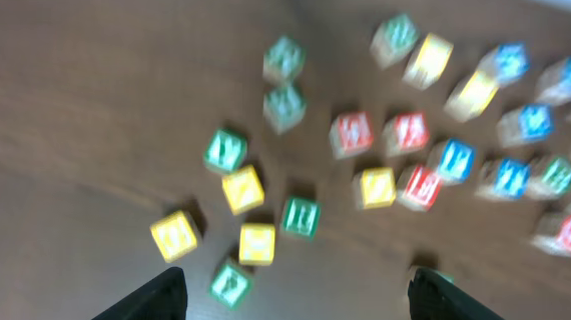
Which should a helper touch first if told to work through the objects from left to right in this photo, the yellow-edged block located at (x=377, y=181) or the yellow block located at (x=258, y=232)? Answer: the yellow block
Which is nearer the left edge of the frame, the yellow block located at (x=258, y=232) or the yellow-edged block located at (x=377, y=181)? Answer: the yellow block
